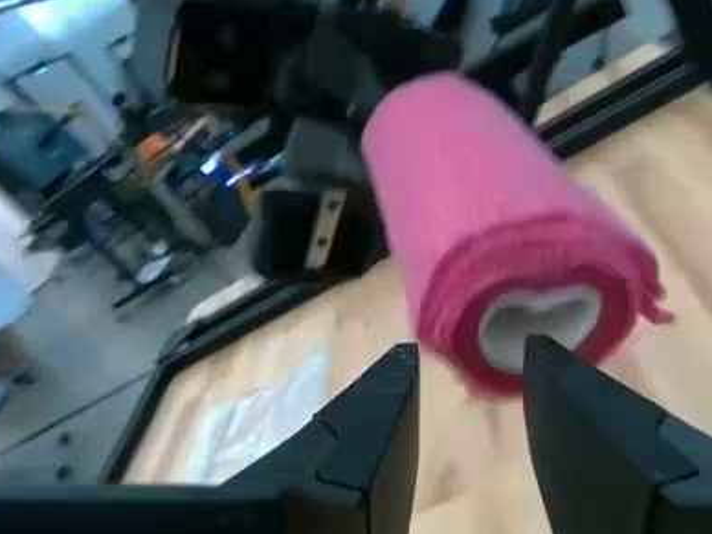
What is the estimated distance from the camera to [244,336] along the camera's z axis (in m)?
0.76

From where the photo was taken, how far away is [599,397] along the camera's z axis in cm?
7.6

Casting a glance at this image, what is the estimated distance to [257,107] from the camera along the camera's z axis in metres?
0.26

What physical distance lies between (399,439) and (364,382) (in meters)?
0.02

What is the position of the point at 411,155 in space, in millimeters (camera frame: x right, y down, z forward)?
(15, -30, 160)

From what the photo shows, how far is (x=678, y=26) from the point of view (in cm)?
52.4

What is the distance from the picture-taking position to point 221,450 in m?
0.58

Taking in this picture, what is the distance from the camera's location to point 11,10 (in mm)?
4555

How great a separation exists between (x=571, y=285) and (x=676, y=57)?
22.97 inches

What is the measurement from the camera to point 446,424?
416 millimetres

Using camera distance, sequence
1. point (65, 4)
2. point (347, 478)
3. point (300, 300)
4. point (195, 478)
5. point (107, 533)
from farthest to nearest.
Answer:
1. point (65, 4)
2. point (300, 300)
3. point (195, 478)
4. point (347, 478)
5. point (107, 533)

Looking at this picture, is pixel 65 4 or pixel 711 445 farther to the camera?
pixel 65 4

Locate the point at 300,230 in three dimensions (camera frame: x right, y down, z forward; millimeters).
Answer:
(-25, -17, 280)

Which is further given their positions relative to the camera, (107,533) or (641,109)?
(641,109)

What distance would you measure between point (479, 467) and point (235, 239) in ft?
13.29

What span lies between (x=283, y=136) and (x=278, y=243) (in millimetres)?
48

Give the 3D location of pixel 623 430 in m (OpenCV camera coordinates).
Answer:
(0.031, 0.019, 0.067)

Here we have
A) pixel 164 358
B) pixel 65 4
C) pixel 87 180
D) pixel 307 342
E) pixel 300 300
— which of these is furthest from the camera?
pixel 65 4

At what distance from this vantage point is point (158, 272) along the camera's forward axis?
4.44m

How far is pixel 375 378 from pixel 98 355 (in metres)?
4.55

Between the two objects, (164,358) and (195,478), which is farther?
(164,358)

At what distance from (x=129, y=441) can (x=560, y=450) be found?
0.70m

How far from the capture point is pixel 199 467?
58.0 cm
